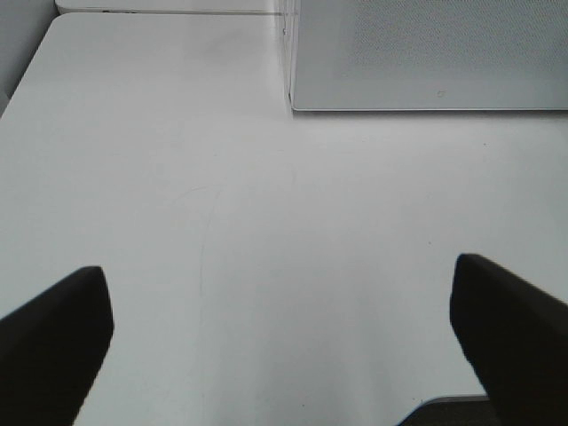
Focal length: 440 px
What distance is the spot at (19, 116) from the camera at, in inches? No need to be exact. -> I'd estimate 21 inches.
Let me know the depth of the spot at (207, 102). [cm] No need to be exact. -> Around 55 centimeters.
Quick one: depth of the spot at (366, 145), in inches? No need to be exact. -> It's 20 inches away.
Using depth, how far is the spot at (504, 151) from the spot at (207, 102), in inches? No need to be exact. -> The distance is about 14 inches.
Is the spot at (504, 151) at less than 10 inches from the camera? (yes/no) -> no
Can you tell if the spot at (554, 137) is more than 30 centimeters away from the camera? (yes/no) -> yes
